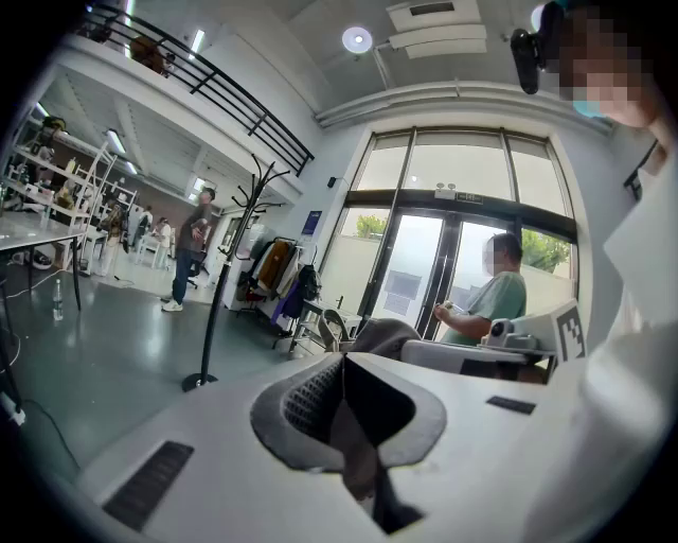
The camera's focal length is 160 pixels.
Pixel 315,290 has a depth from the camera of 2.0 m.
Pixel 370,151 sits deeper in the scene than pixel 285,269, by 0.7 m.
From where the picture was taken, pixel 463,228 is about 1.7 m away.
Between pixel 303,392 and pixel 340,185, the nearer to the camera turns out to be pixel 303,392.
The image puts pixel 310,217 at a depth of 2.6 m.
